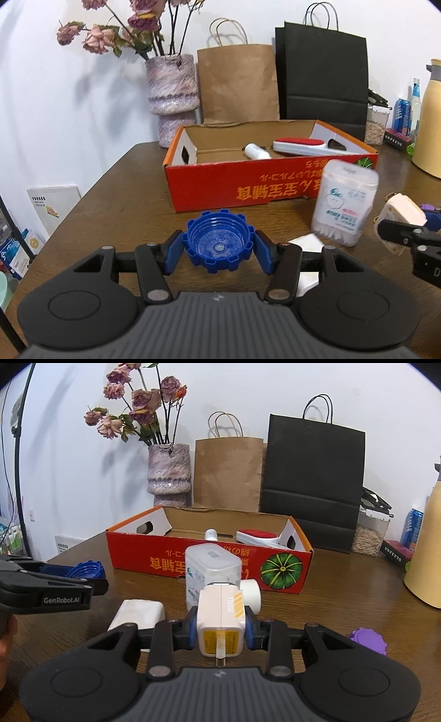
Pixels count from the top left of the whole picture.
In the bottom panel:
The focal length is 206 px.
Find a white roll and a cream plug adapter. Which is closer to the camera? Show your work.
White roll: at (252, 593), depth ≈ 22.5 cm
Cream plug adapter: at (221, 622), depth ≈ 11.8 cm
Comparison: 11.8 < 22.5
Answer: cream plug adapter
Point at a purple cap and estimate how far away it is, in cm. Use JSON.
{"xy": [369, 639], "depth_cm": 17.7}
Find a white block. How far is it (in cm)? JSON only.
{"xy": [137, 612], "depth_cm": 19.7}
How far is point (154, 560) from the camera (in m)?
0.310
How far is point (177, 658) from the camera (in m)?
0.184
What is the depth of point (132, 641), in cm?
7.5
